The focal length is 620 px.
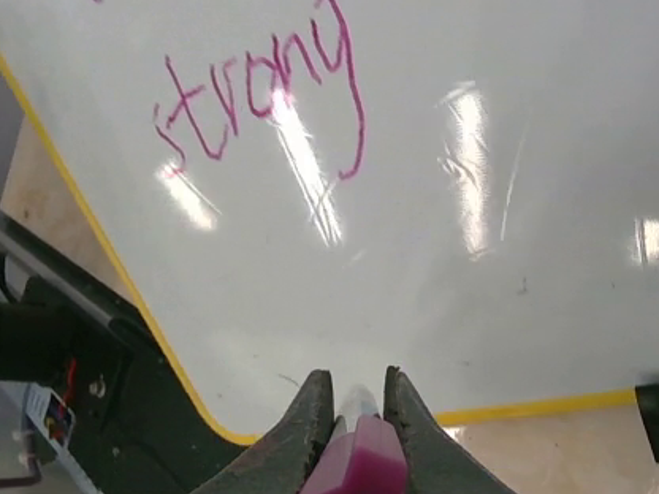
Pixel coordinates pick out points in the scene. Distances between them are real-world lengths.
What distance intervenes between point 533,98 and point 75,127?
0.225 metres

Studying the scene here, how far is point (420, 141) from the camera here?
214mm

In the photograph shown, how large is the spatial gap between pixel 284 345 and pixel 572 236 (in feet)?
0.483

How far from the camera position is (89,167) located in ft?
1.058

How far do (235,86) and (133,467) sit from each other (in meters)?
0.307

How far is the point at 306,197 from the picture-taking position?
0.824 feet

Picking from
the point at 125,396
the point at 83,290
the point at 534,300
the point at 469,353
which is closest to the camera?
the point at 534,300

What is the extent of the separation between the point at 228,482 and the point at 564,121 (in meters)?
0.147

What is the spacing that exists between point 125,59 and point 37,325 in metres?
0.301

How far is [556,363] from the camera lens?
215mm

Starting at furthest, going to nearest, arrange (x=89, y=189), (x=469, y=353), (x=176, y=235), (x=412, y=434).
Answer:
(x=89, y=189) → (x=176, y=235) → (x=469, y=353) → (x=412, y=434)

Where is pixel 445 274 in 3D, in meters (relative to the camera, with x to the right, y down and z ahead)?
(0.043, 0.010, 0.228)

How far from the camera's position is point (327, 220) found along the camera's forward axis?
0.819 feet

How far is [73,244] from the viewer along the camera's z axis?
58.6 centimetres

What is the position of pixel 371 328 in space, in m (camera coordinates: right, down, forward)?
(0.018, 0.034, 0.258)

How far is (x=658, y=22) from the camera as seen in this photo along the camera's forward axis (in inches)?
6.35

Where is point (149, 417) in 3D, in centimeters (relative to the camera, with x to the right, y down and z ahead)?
(-12.6, 12.0, 43.8)

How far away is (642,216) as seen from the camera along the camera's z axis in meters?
0.181

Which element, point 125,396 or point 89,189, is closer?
point 89,189

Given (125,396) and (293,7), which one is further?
(125,396)

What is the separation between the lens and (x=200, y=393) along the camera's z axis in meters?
0.346

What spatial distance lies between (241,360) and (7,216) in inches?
20.65

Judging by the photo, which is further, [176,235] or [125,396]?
[125,396]
